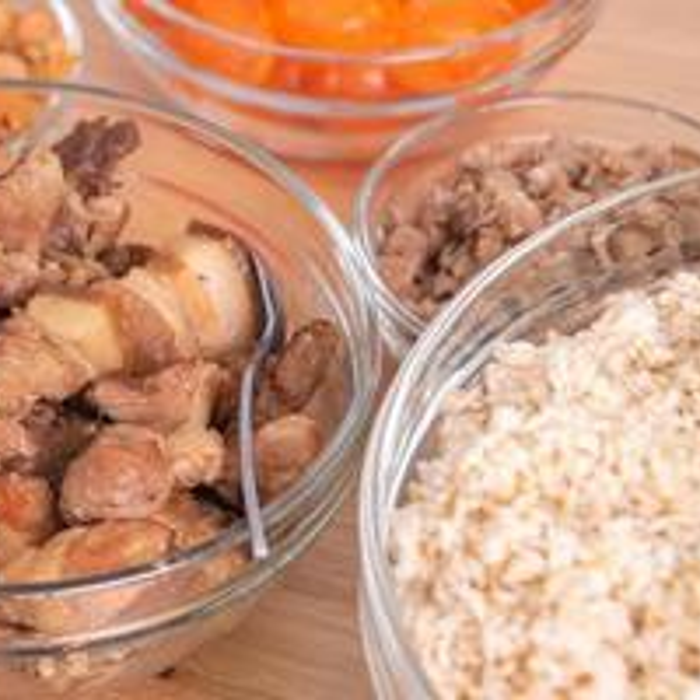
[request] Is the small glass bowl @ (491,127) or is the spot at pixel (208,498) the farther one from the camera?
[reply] the small glass bowl @ (491,127)
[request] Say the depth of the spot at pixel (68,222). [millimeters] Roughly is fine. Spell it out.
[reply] seven hundred eighty-nine millimetres
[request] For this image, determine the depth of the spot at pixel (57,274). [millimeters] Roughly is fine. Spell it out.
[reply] seven hundred seventy-five millimetres
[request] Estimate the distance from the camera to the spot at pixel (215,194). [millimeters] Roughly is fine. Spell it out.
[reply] eight hundred fifteen millimetres
